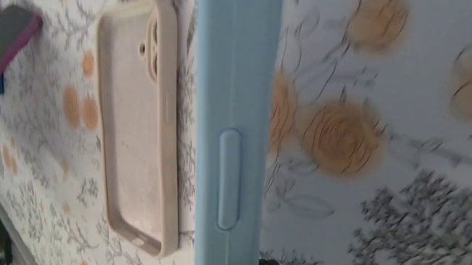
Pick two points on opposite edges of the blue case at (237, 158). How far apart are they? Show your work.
Real size ≈ 1.4 cm
Edge pixels: (196, 157), (265, 160)
Size in pixels = √((265 − 196)² + (160 − 157)²) = 69 px
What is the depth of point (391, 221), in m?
0.106
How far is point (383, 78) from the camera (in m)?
0.101
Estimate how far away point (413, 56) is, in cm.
9.5
